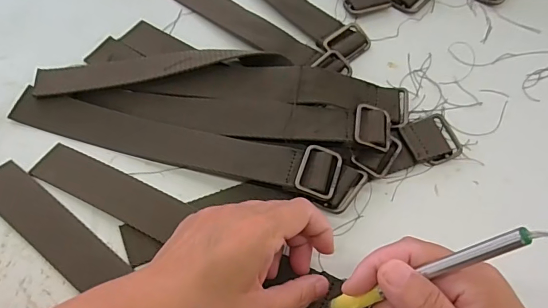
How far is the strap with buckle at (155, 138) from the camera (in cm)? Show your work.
Edges: (15, 107), (297, 172)
Actual size ≈ 23.2 cm
Size in pixels = √((297 − 15)² + (172 − 107)²) = 289 px
Focal length ≈ 420 px
Distance = focal length × actual size / size in pixels = 420 × 23.2 / 289 = 33.7 cm
